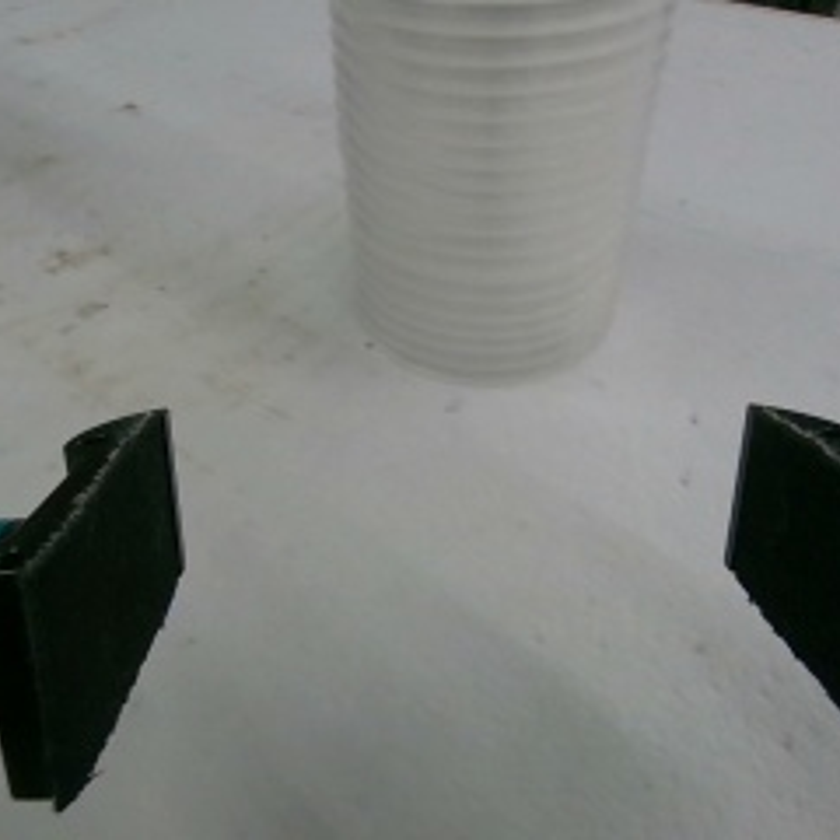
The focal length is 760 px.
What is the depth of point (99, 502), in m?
0.08
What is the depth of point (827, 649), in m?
0.08
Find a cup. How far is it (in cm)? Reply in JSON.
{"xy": [495, 89], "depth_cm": 13.8}
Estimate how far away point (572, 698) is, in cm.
13.2
